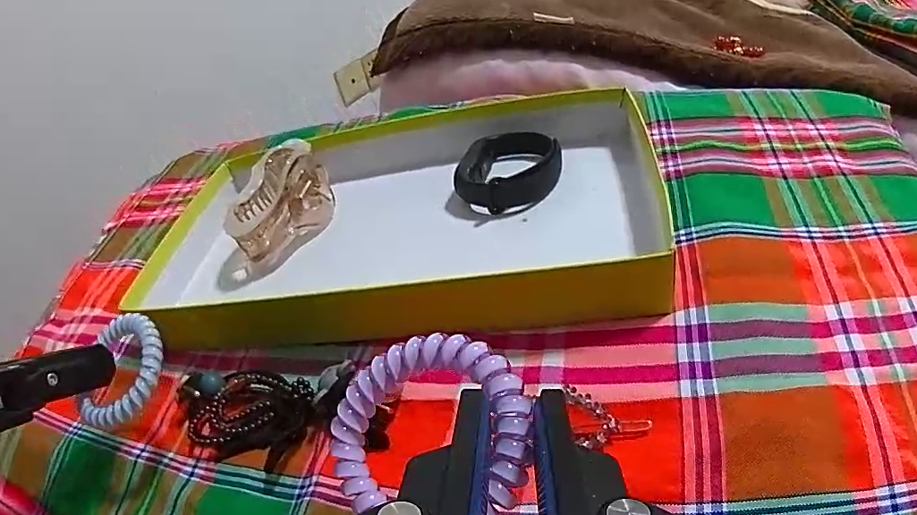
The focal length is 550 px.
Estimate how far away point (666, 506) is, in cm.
15.6
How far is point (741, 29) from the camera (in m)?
0.513
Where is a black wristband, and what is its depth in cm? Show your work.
Location: (527, 188)
Edges: (455, 184), (562, 161)
Apparent span = √((562 - 455)² + (184 - 161)²) = 109 px
Physical span ≈ 5.8 cm
Depth = focal length × physical span / apparent span = 550 × 5.8 / 109 = 29.3 cm
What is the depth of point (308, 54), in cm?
111.2
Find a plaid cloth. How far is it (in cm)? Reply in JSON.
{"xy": [830, 385], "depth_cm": 17.2}
